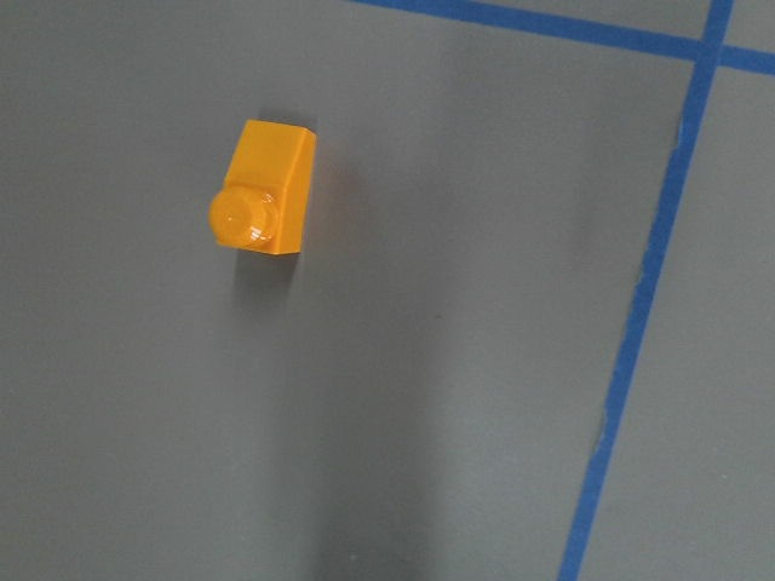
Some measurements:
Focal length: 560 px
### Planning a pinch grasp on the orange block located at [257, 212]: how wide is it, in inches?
1.7

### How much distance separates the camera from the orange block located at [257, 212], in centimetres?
25.0

